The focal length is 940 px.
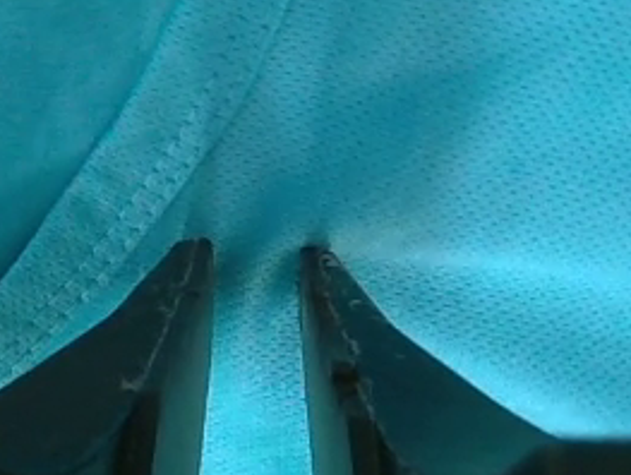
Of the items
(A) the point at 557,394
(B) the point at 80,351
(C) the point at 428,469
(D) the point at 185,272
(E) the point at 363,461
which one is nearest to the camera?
(C) the point at 428,469

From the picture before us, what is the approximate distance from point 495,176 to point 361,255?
2.5 cm

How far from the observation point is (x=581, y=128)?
0.131 m

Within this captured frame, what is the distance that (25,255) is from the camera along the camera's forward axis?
14.9 centimetres

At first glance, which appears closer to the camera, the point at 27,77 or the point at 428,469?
the point at 428,469

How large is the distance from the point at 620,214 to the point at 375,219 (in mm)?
35

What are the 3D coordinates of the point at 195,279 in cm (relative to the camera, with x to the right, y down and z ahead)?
(-1.6, 0.5, 12.4)

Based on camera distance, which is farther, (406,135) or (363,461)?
(406,135)

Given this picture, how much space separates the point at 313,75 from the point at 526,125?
0.031 metres

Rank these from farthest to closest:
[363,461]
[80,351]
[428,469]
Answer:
1. [80,351]
2. [363,461]
3. [428,469]

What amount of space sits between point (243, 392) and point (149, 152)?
47 mm

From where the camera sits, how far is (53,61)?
0.133m

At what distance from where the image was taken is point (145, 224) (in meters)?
0.146

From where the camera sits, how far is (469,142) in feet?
0.442

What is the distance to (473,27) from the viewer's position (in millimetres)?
126

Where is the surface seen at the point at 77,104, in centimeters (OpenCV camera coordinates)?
(-3.6, -2.0, 13.7)

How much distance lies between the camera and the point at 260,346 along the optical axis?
158mm

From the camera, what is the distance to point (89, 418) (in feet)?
0.258

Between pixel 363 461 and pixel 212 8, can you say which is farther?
pixel 212 8

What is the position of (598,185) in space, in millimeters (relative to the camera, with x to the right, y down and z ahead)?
(40, -8, 135)

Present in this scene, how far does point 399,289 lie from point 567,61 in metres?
0.044

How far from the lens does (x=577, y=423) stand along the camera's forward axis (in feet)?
0.526

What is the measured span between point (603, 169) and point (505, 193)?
0.046ft
